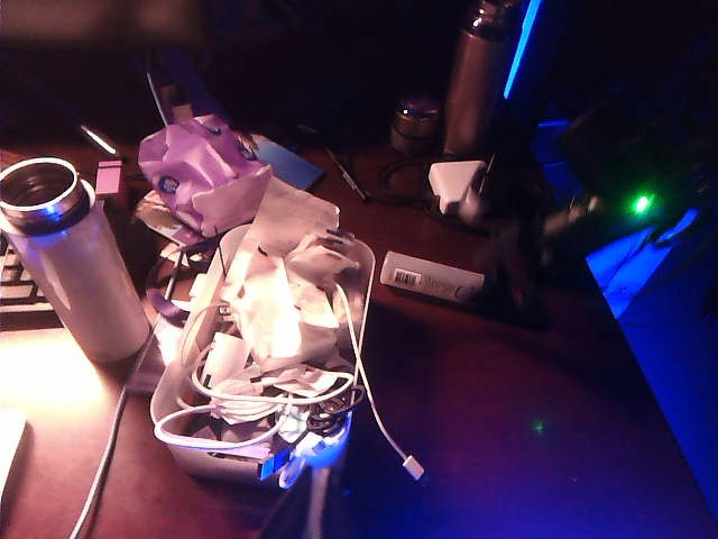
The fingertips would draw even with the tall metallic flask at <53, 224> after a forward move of 10.5 inches.
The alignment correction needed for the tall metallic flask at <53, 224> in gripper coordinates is 8.5 inches to the left and 2.6 inches down.
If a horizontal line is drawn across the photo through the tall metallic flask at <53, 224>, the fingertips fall below it.
